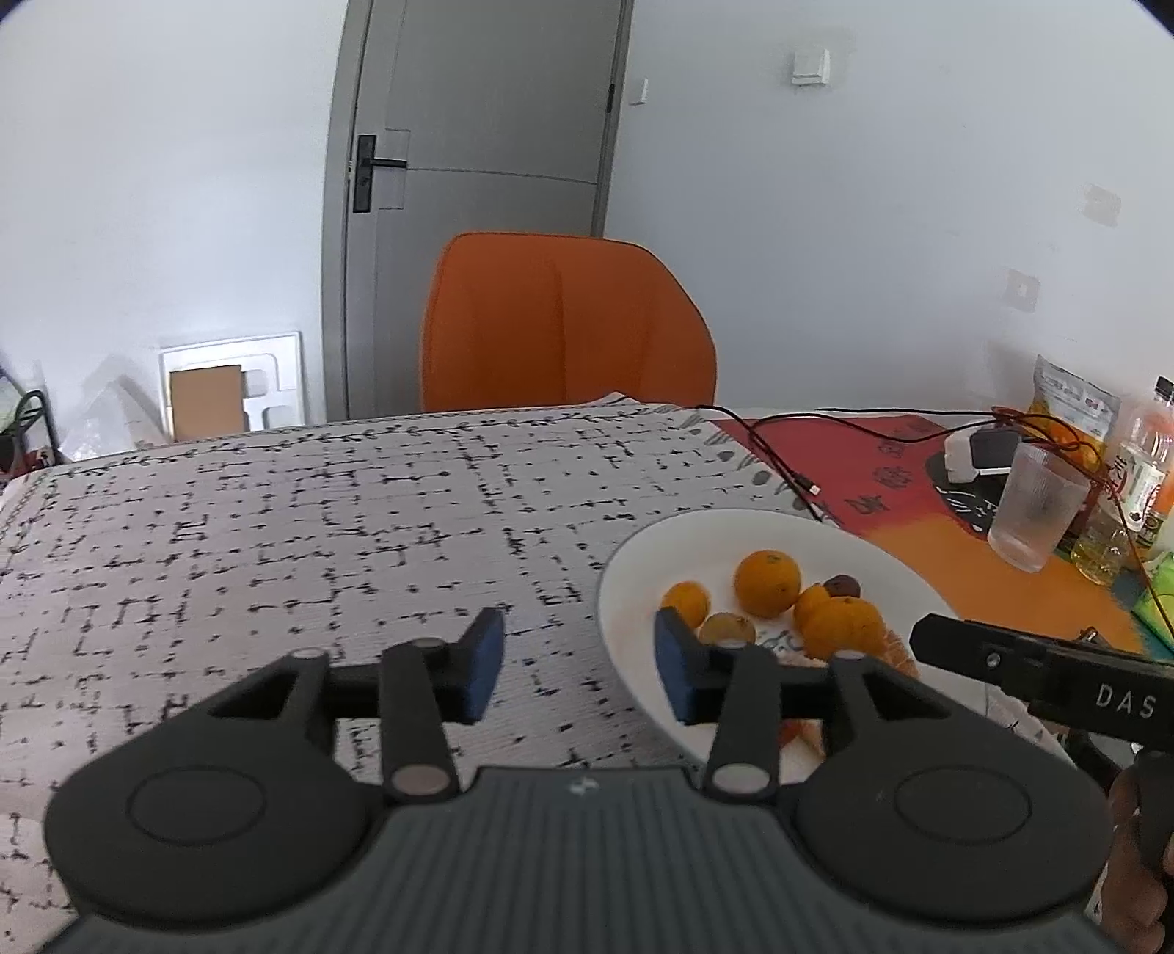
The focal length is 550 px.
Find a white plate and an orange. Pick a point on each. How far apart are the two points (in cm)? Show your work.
White plate: at (698, 544), depth ≈ 30.5 cm
Orange: at (768, 581), depth ≈ 27.5 cm
Gap in the image plane ≈ 3.7 cm
Depth gap = 30.5 − 27.5 = 3.0 cm
Straight-line distance = √(gap in the image plane² + depth gap²) = √(3.7² + 3.0²) = 4.8 cm
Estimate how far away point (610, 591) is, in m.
0.25
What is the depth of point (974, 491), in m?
0.52
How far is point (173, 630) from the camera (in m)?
0.21
